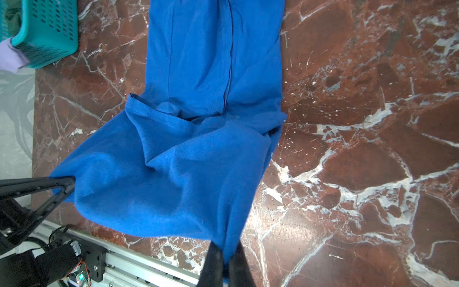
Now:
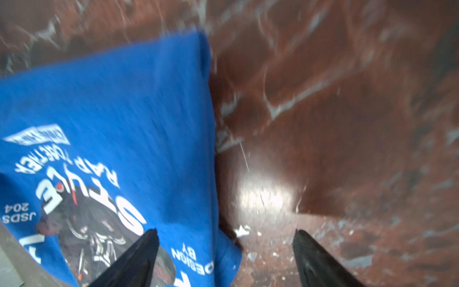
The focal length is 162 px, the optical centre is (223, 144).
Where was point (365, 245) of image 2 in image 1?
[337, 77]
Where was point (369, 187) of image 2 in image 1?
[338, 47]
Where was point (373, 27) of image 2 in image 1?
out of view
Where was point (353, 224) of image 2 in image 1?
[332, 66]
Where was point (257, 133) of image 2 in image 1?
[293, 28]
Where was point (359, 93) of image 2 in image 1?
[335, 9]
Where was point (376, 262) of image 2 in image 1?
[341, 85]
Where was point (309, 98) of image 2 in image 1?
[317, 12]
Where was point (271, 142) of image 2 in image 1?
[299, 32]
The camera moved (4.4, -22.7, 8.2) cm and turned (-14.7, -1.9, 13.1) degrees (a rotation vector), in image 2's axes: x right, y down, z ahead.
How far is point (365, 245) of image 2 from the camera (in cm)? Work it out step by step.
Same point in image 1: (337, 77)
Lens distortion: small, but non-square pixels can throw off triangulation
Depth ≈ 9.8 cm
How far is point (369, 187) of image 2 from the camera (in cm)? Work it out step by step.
Same point in image 1: (338, 47)
Lens distortion: small, but non-square pixels can throw off triangulation
Depth ≈ 8.8 cm
